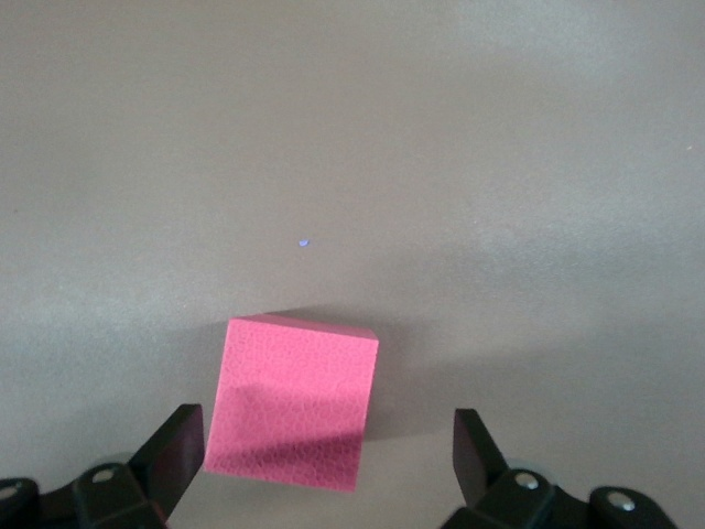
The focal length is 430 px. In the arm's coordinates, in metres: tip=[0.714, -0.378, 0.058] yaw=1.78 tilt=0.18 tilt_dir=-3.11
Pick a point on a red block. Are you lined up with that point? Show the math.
Red block: pixel (292, 401)
Spot straight below the gripper: (329, 429)
Offset right in the picture: about -0.014 m
Offset up in the picture: about 0.011 m
Picture right, in the arm's axes = (cos(yaw), sin(yaw)) = (cos(1.78), sin(1.78)) = (-0.208, 0.978)
Picture up, in the arm's axes = (-sin(yaw), cos(yaw)) = (-0.978, -0.208)
Move = offset right * picture right + offset up * picture up = -0.014 * (-0.208, 0.978) + 0.011 * (-0.978, -0.208) = (-0.008, -0.016) m
Target = tip + move = (0.714, -0.378) + (-0.008, -0.016) = (0.706, -0.394) m
Distance to move = sqrt((-0.008)^2 + (-0.016)^2) = 0.018 m
Lined up (within 0.02 m)? 0.018 < 0.02, so yes
